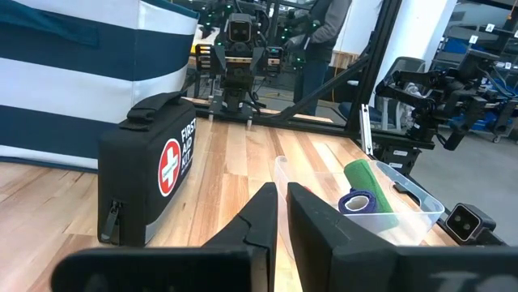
Measured across, the blue roll at (357, 203) comes to 2.6 centimeters.
Measured along its longest side, the blue roll at (357, 203) is about 4.1 centimeters.
The estimated depth of the green roll at (362, 181) from the camera is 39.3 centimeters.
